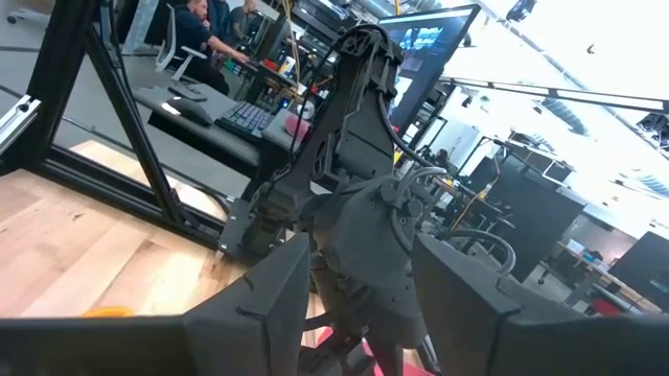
[request] At what distance from the camera does the spot at pixel [104, 272] appear? Report lengths in inches. Answer in JSON.
[reply] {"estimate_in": 16.2}
[request] Which object lies further away from the lens, the spot at pixel [72, 196] or the spot at pixel [425, 27]? Answer in JSON.
[reply] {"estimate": "spot at pixel [425, 27]"}
[request] hey which is further back, the spot at pixel [450, 310] or the spot at pixel [544, 180]
Answer in JSON.
[reply] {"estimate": "spot at pixel [544, 180]"}
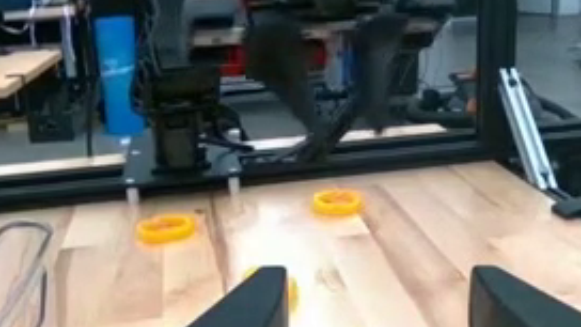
[request] At what distance from the camera does the spot at pixel [50, 214] appear? Report lengths in inches. Answer in JSON.
[reply] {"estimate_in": 28.8}
[request] Which object lies further away from the lens, the spot at pixel [374, 195] or the spot at pixel [308, 281]? Answer in JSON.
[reply] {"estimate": "spot at pixel [374, 195]"}
[request] hey which is further back, the spot at pixel [338, 157] or the spot at pixel [500, 242]
Answer in JSON.
[reply] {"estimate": "spot at pixel [338, 157]"}
